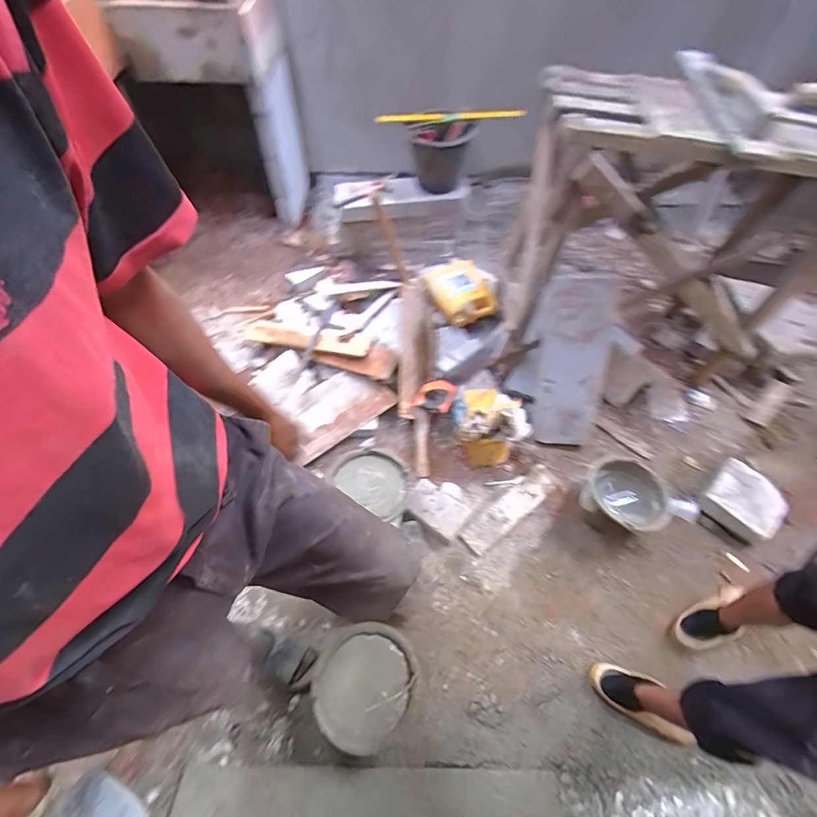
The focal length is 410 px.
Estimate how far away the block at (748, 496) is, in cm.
145.9
